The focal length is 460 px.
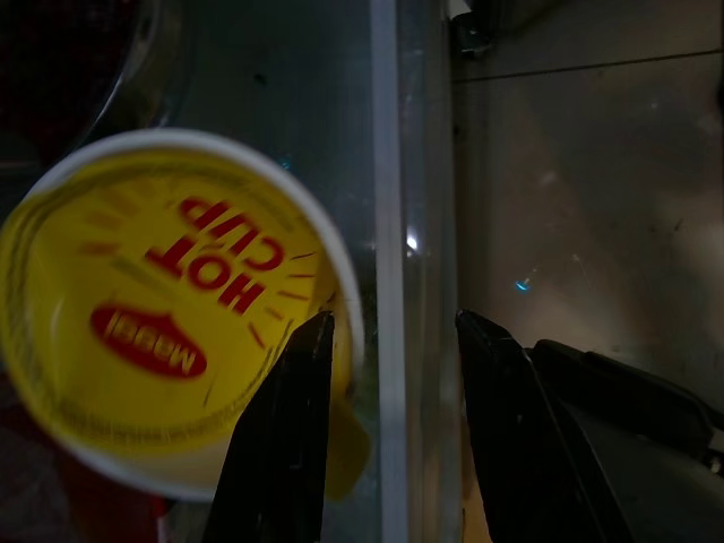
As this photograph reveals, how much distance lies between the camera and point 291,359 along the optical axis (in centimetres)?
9.1

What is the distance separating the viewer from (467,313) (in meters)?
0.105

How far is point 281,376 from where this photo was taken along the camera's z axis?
3.34 inches

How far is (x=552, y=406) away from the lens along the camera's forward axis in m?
0.076
